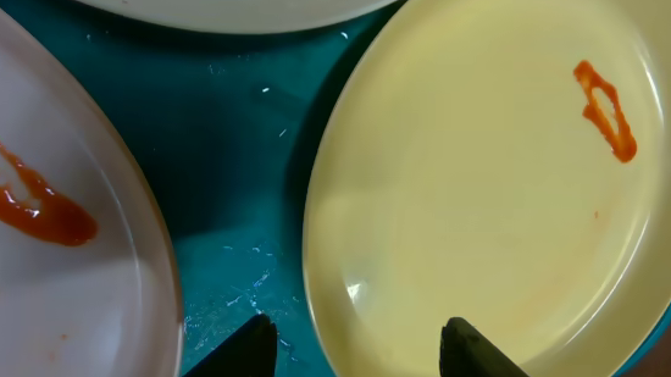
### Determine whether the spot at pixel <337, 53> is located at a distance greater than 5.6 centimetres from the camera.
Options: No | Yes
Yes

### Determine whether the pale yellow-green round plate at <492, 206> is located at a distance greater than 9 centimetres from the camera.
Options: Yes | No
Yes

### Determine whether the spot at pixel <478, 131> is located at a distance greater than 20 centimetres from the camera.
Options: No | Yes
No

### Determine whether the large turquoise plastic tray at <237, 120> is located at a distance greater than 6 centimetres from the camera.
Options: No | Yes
Yes

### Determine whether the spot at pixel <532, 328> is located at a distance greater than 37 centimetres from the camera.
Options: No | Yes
No

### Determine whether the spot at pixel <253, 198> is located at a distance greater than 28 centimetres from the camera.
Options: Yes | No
No

